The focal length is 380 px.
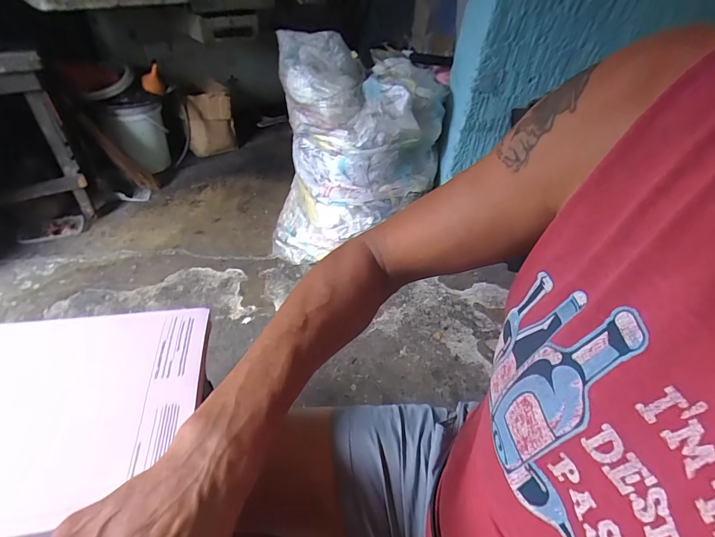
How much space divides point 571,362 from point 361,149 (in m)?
1.31

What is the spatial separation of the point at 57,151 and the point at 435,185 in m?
1.66

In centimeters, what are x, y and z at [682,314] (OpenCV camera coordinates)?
(14.5, 2.1, 16.8)

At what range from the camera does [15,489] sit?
0.30 metres

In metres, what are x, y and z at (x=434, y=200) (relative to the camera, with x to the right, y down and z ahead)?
(0.070, -0.061, 0.340)

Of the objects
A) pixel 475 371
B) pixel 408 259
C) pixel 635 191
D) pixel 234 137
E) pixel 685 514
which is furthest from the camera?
pixel 234 137

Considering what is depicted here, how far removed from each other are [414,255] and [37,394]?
0.37 metres

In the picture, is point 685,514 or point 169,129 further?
point 169,129

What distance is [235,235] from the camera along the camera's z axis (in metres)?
1.84

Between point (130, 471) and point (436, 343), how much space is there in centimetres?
126.4

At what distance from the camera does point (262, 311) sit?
5.018 feet

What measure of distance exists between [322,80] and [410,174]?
491 millimetres

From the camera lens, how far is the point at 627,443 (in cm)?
18.6

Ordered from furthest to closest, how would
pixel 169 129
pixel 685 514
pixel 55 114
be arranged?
pixel 169 129 > pixel 55 114 > pixel 685 514

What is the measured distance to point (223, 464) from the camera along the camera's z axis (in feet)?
0.75

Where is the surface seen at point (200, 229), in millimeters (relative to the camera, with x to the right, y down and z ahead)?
(-778, -192, 1865)

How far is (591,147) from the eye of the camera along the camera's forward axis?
0.747 ft

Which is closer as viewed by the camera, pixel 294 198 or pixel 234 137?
pixel 294 198

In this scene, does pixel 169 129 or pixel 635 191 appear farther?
pixel 169 129

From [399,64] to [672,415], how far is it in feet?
4.93

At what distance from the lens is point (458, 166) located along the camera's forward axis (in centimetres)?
155.8

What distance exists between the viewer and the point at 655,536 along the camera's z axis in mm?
170

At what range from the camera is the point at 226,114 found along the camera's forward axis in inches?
90.69
